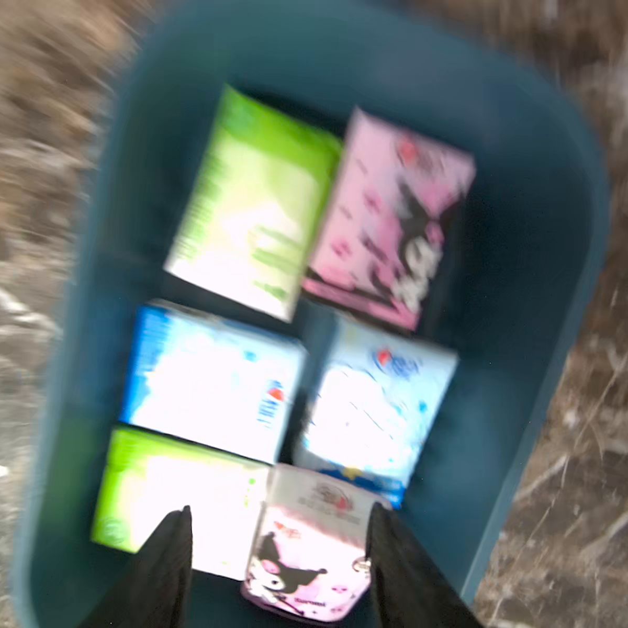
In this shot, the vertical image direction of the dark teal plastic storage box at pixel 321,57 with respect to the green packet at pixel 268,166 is up.
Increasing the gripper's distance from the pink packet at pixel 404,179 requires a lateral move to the left.
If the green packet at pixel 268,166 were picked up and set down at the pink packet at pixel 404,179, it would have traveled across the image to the right.
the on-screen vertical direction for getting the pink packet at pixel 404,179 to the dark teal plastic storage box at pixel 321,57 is up
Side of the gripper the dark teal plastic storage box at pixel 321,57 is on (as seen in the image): right
